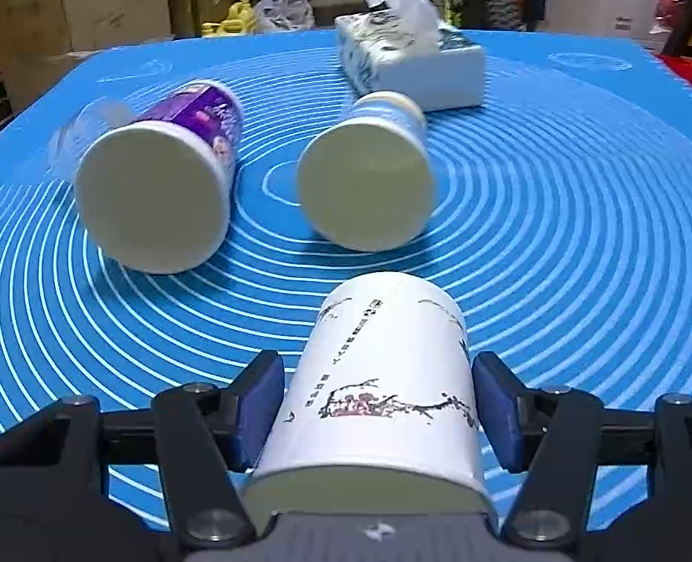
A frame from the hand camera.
Locate a blue mat with one point.
Answer:
641,207
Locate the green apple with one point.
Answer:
No green apple in this image.
Depth of the cup located at 380,392 from the viewer? Measure in cm. Round it.
Answer:
12
At what distance from the camera does point 617,21 appear? Measure in cm. Round it.
Answer:
127
